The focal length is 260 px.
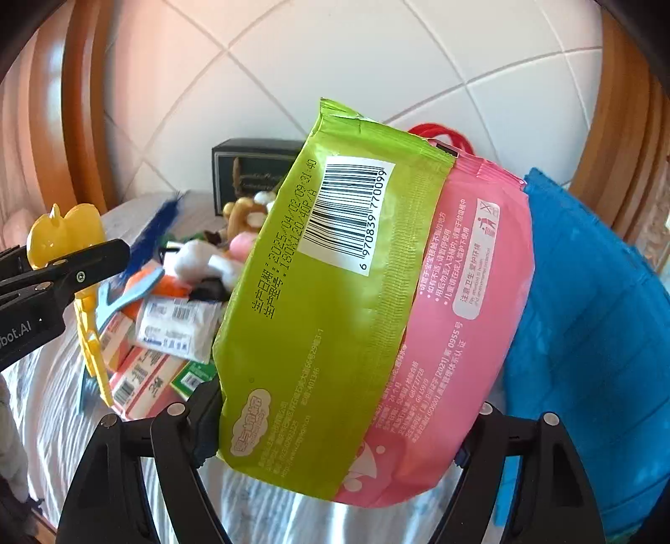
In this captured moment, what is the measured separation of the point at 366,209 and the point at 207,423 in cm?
8.4

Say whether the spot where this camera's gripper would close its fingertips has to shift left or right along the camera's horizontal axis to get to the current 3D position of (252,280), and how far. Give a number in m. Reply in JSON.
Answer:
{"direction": "left", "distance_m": 0.025}

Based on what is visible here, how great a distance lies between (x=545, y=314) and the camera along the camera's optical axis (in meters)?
0.24

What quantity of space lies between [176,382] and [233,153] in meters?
0.47

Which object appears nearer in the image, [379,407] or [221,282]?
[379,407]

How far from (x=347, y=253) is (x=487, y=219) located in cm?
4.6

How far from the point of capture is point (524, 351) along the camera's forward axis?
0.883ft

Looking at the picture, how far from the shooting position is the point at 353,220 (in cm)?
7.7

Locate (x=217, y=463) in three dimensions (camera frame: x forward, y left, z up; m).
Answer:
(0.220, 0.127, -0.199)

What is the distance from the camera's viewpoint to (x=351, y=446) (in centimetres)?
6.9

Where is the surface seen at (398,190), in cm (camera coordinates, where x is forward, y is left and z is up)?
(7.4, -2.1, 3.0)

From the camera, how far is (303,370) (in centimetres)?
7.4

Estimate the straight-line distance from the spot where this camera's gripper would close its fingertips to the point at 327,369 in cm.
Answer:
5.7

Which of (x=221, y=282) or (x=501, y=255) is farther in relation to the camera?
(x=221, y=282)

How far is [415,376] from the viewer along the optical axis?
0.227 feet

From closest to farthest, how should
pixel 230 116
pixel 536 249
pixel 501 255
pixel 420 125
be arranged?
pixel 501 255 → pixel 536 249 → pixel 420 125 → pixel 230 116

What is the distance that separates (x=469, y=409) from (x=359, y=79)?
2.178ft

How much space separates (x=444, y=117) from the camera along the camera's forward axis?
505 mm

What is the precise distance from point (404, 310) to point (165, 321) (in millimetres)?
290

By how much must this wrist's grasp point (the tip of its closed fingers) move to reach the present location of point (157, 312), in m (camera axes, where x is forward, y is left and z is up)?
(0.136, 0.212, 0.003)

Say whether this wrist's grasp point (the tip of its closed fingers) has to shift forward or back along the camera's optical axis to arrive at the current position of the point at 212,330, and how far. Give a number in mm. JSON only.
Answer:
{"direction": "forward", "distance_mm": 139}

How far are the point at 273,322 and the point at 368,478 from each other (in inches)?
2.39

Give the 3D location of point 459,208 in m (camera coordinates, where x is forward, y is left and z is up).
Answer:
(0.070, -0.040, 0.024)

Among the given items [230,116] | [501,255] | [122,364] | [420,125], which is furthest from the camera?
[230,116]

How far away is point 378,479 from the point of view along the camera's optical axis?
6.7 cm

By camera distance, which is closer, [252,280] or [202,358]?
[252,280]

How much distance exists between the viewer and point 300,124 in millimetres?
553
